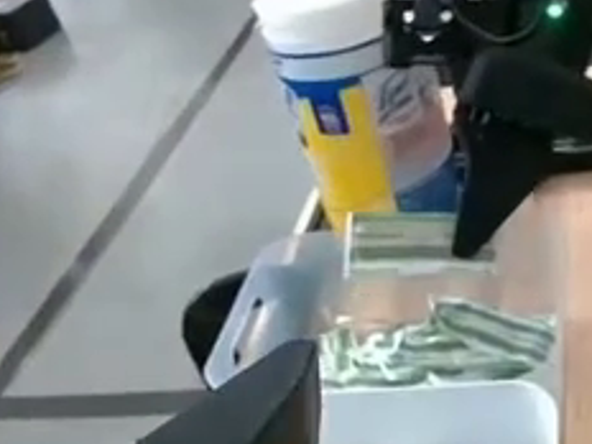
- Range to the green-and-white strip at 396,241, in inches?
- From where the picture was taken, the green-and-white strip at 396,241 is about 21 in away.
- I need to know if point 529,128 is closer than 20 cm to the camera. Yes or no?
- no
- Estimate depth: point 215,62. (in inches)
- The estimated depth of point 215,62 from the camera is 143 in.
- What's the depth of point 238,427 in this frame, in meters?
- The camera sees point 238,427 at a depth of 0.08 m.
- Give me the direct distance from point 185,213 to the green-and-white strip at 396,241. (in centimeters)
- Measured point to point, point 185,213 and the green-and-white strip at 396,241 are 211 cm apart.
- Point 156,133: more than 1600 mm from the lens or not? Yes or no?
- yes
